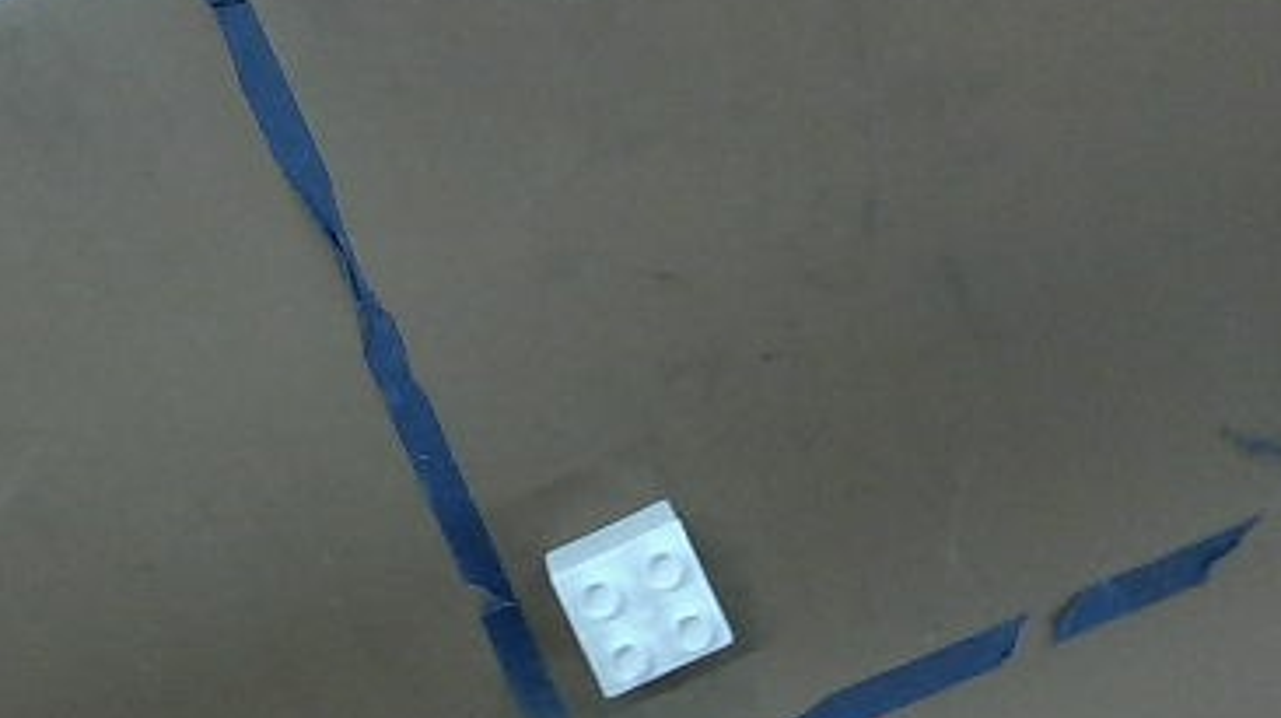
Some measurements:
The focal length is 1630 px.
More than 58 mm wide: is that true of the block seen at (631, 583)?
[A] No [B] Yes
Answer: [A]
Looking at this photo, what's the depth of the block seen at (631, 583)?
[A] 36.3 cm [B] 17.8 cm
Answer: [A]
